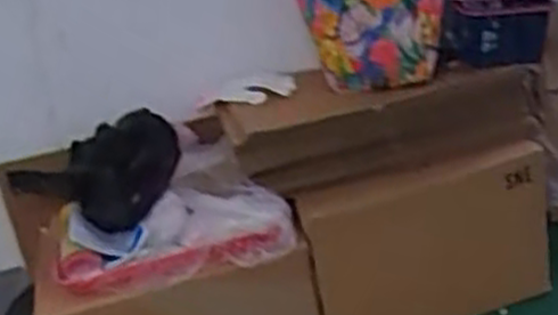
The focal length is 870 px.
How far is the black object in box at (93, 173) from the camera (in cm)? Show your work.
Edge pixels: (11, 190), (160, 115)
Real span ≈ 29.8 cm
Span in the image = √((160 - 11)² + (190 - 115)²) = 167 px
Depth = focal length · real span / span in the image = 870 · 29.8 / 167 = 155.2 cm
